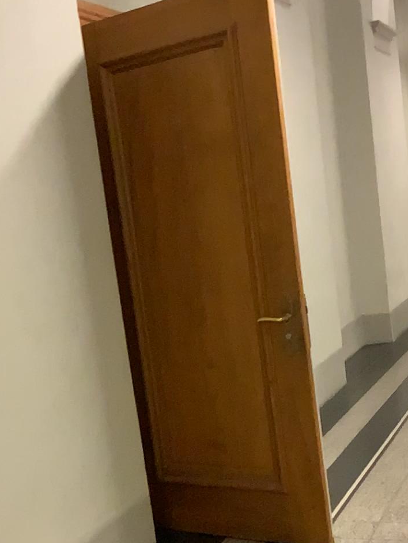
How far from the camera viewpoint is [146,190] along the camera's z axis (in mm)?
4156

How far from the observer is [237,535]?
407 centimetres

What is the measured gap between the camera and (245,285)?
12.8ft

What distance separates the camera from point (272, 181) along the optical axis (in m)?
3.80

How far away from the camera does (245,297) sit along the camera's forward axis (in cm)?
391

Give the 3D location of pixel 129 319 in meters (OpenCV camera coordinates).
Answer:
(-0.34, 0.22, 4.24)

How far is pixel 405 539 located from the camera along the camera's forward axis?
3.80 m

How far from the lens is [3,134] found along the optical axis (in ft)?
10.6

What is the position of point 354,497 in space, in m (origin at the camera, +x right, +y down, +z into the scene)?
(0.73, 1.10, 4.42)

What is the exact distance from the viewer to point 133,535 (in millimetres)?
3840

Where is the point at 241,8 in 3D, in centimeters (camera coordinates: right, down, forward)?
(15, -104, 375)

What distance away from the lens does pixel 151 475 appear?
13.8 feet

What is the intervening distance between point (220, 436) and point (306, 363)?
1.87 ft
